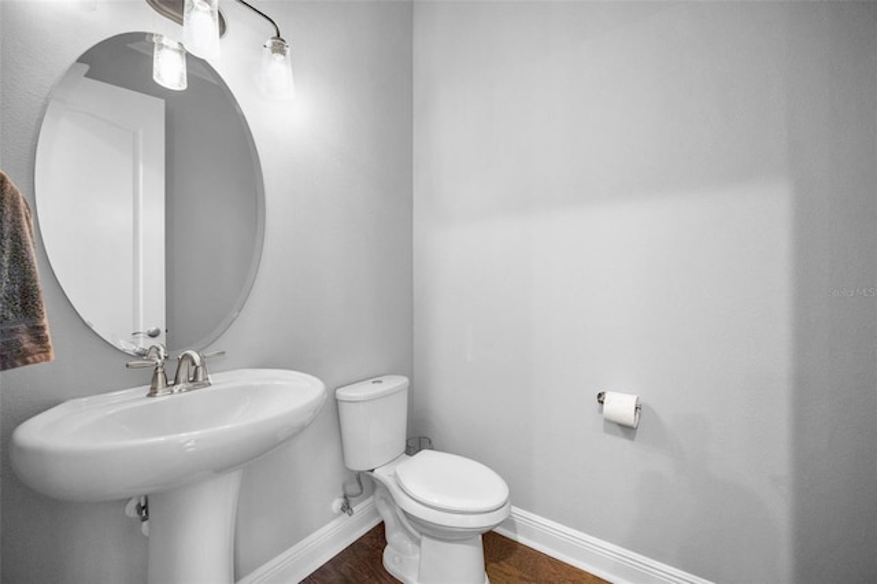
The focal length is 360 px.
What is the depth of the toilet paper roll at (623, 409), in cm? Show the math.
Edges: (602, 409), (639, 409)
Physical span: about 13.6 cm
Apparent span = 639 - 602 = 37 px
Distance = focal length * physical span / apparent span = 360 * 13.6 / 37 = 132.3 cm
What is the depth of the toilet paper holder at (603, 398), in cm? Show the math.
Edges: (596, 397), (640, 403)
Physical span: about 16.9 cm
Apparent span = sqrt((640 - 596)^2 + (403 - 397)^2) = 44 px
Distance = focal length * physical span / apparent span = 360 * 16.9 / 44 = 138.3 cm
